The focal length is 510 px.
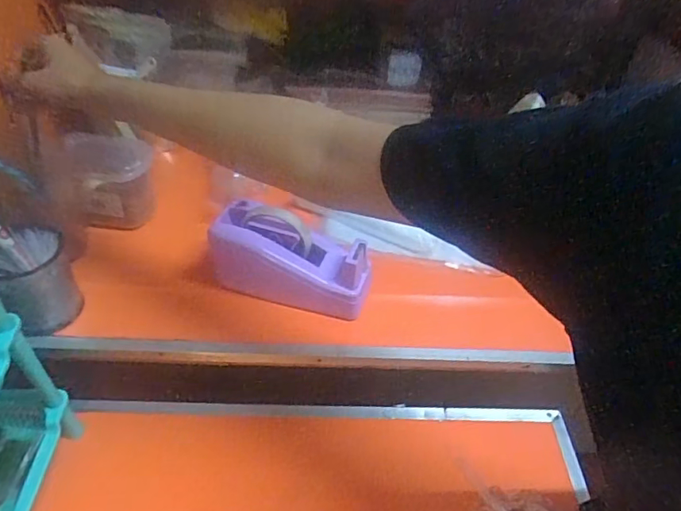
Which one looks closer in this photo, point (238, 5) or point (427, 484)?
point (427, 484)

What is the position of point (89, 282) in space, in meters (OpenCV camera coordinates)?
(-0.321, 0.034, 0.648)

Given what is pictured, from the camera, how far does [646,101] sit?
821 mm

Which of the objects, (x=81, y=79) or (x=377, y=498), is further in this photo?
(x=377, y=498)

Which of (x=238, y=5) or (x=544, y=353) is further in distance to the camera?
(x=238, y=5)

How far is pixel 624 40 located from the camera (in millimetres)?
780

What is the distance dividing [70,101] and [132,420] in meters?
0.372

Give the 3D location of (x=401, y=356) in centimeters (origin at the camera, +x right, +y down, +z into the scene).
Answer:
(7.1, 11.9, 59.6)

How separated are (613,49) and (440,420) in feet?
2.073

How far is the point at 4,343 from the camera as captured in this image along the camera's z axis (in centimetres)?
44.8

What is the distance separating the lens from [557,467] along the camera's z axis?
0.593m

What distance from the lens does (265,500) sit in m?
0.565

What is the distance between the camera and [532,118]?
88.5 centimetres

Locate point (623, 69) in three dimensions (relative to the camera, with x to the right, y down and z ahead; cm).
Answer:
(45.0, -29.6, 80.5)

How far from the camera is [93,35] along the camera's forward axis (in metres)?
0.762

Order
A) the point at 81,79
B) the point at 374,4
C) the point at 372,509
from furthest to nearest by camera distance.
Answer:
the point at 374,4, the point at 372,509, the point at 81,79

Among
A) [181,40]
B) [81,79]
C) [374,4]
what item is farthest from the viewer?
[181,40]

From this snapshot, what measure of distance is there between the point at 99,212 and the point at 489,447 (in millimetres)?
589

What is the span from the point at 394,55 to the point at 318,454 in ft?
2.229

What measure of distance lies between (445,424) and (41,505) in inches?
18.15

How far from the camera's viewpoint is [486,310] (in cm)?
66.3

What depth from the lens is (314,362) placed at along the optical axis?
0.594 meters

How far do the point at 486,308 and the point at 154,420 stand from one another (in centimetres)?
44.2
